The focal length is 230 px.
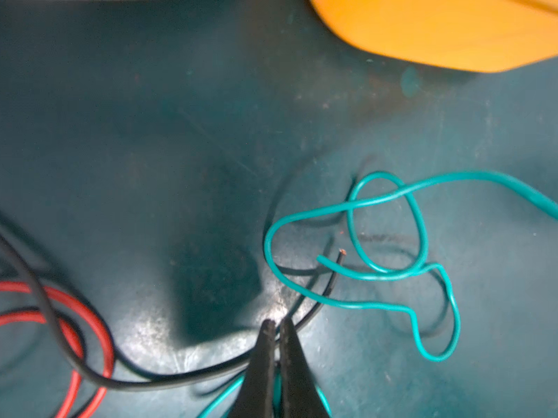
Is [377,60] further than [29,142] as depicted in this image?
Yes

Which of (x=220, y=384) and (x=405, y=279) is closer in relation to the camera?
(x=220, y=384)

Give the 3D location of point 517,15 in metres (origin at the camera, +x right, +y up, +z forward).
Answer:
(0.073, 0.055, 0.071)

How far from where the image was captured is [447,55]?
103mm

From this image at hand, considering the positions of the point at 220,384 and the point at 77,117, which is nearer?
the point at 77,117

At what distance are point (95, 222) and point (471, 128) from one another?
0.645ft

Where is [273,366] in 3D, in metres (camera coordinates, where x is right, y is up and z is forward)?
(-0.002, -0.048, 0.077)

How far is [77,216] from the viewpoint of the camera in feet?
0.301

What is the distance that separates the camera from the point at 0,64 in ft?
0.263

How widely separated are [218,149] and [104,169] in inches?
1.79

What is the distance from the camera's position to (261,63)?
10.3 cm

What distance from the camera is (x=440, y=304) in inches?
5.66

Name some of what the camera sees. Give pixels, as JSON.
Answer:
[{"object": "red cable", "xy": [90, 317]}, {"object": "black cable", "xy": [161, 380]}, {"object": "teal cable", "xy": [416, 216]}]

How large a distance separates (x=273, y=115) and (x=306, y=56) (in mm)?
30

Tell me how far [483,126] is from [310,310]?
14.1 centimetres

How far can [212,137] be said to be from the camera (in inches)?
3.98

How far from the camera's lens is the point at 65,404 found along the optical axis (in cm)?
9.5

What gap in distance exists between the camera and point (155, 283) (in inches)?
4.01
